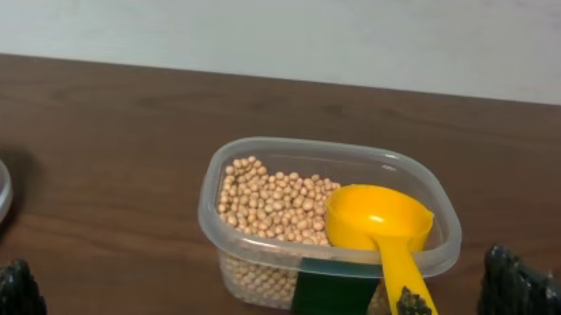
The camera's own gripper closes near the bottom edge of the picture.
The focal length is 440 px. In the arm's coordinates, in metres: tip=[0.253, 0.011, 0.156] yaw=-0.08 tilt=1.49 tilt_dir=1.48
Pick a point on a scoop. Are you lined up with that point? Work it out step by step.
Scoop: at (380, 220)
Where the gripper would land if lowered straight down: below the image
Gap right in the image ~ 0.093 m
Gap up in the image ~ 0.166 m
Image right, in the arm's axes = (cos(yaw), sin(yaw)) = (cos(-0.08), sin(-0.08)) = (0.997, -0.080)
Image up, in the arm's axes = (-sin(yaw), cos(yaw)) = (0.080, 0.997)
Move = gap right * image right + gap up * image up = 0.093 * (0.997, -0.080) + 0.166 * (0.080, 0.997) = (0.106, 0.158) m
Goal = tip + move = (0.253, 0.011) + (0.106, 0.158) = (0.359, 0.169) m
Distance to move = sqrt(0.106**2 + 0.158**2) = 0.190 m
Lined up (within 0.02 m)? 0.190 >= 0.02, so no
